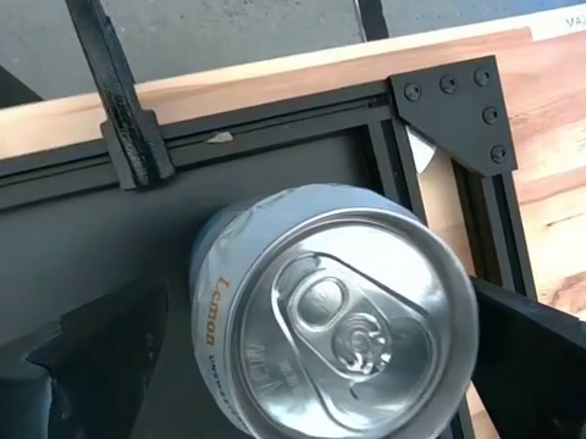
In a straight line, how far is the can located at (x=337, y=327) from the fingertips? 0.028 m
